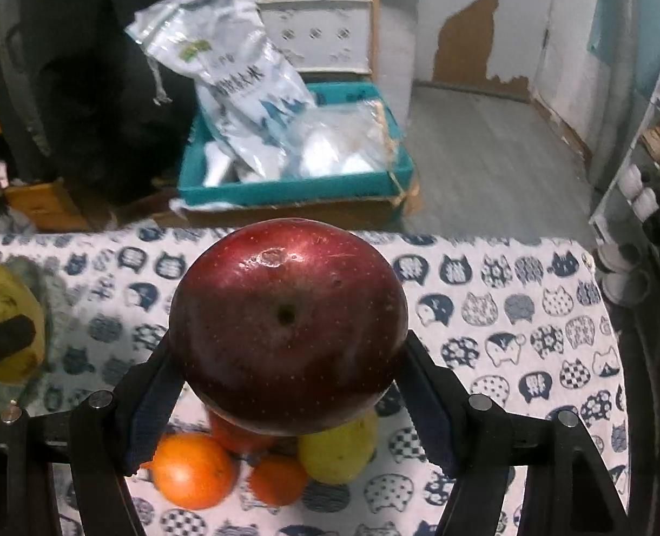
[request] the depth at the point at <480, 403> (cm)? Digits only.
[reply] 7.4
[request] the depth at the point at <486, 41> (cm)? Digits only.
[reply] 116.6
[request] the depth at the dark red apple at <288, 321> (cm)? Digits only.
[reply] 8.1
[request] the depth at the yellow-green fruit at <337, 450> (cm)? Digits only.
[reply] 20.8
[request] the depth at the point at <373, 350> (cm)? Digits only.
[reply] 8.5
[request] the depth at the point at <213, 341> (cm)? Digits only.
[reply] 8.1
